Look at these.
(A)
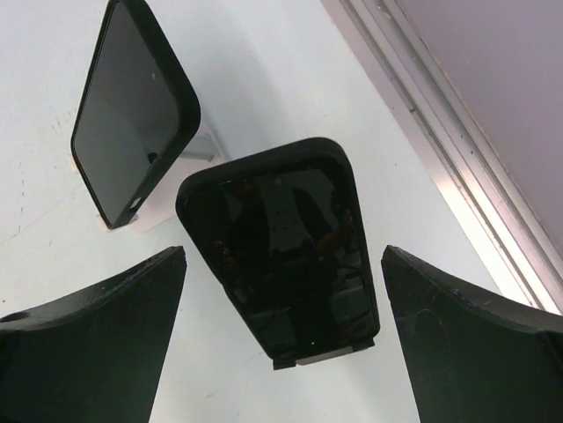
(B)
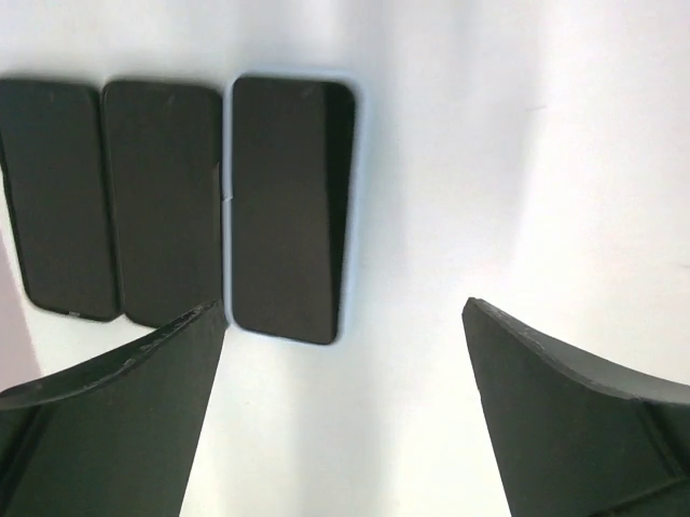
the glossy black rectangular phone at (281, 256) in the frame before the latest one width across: 7 centimetres
